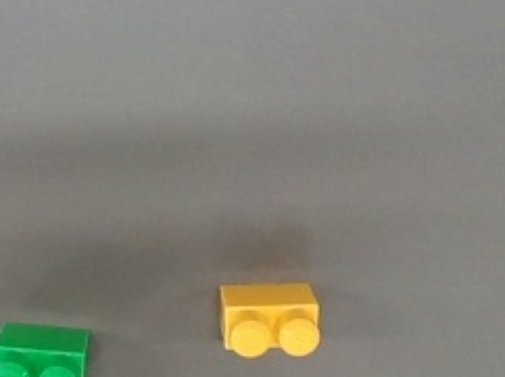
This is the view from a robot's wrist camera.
If the arm was aimed at the green brick at column 40, row 363 but stopped at the yellow block at column 270, row 319, on which side of its target did it miss, left or right?
A: right
B: left
A: right
Would the claim 'the yellow block at column 270, row 319 sits to the left of the green brick at column 40, row 363 from the camera's view' be a mistake?
A: yes
B: no
A: yes
